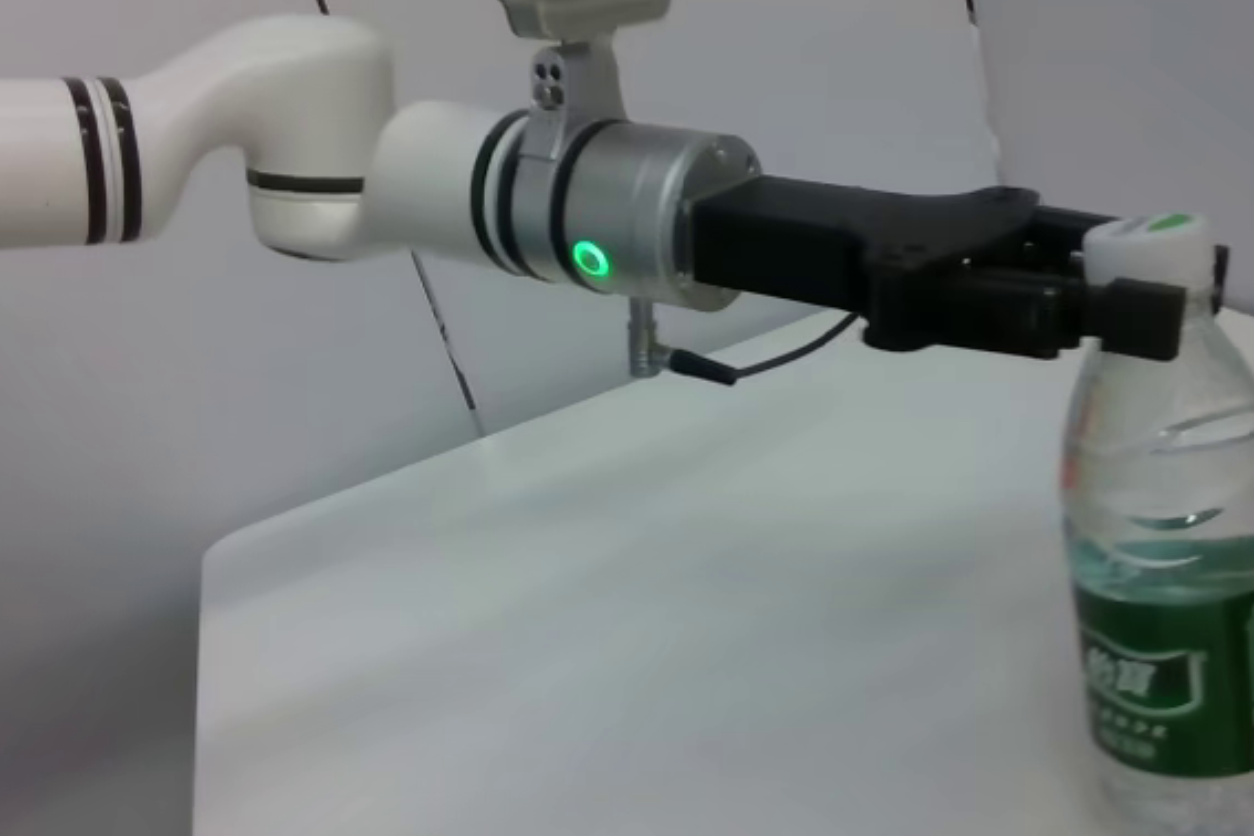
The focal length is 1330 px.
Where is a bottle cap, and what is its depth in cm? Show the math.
Pixel: (1166, 248)
Opposite edges: (1150, 217), (1150, 279)
Apparent size = 279 - 217 = 62 px
Real size ≈ 1.8 cm
Distance from the camera = focal length * real size / apparent size = 1330 * 1.8 / 62 = 38.6 cm
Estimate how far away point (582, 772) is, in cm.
53.6
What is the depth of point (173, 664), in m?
0.884
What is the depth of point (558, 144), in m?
0.457
